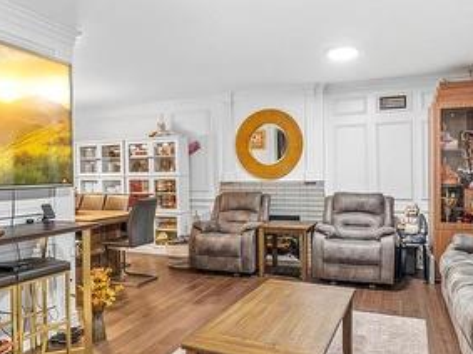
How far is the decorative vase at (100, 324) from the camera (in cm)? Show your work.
Edges: (98, 310), (100, 342)
Real size ≈ 23.5 cm
Size in pixels = √((100 - 98)² + (342 - 310)²) = 32 px
Focal length ≈ 400 px
Depth = focal length · real size / size in pixels = 400 · 23.5 / 32 = 293.8 cm
